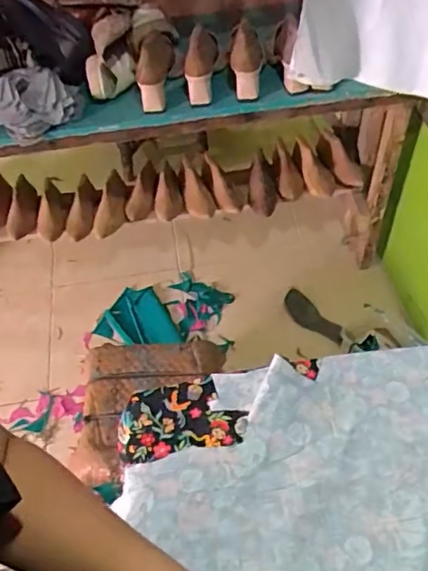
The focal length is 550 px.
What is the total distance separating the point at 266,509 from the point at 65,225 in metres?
1.165

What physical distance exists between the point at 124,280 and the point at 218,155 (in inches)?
23.60

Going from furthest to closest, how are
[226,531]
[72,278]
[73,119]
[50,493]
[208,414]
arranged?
[72,278] > [73,119] > [208,414] > [226,531] > [50,493]

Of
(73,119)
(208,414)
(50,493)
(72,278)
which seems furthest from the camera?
(72,278)

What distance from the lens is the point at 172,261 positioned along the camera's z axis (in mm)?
1718

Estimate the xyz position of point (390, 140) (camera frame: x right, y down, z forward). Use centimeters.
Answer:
(42.7, -34.6, 137.2)

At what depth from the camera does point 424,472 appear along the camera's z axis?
22.44 inches

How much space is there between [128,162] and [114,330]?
693mm

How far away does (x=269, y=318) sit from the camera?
1548 mm

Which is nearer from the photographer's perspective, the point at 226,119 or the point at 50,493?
the point at 50,493

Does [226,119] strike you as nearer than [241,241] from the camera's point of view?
Yes

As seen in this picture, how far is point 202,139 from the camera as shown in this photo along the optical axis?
194.9 cm

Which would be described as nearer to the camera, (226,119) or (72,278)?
(226,119)

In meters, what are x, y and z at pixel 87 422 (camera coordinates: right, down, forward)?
(-0.259, 0.282, 1.107)

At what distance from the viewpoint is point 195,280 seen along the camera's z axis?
1.676 meters

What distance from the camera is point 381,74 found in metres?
1.221

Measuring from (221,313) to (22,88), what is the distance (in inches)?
29.42

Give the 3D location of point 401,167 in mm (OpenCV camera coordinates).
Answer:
(464, -289, 1395)

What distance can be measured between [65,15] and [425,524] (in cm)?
113.6

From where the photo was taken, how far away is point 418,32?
1.134 metres

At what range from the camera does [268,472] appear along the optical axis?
57.4cm

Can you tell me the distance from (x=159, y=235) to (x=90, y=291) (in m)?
0.296

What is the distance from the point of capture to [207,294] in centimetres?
161.3
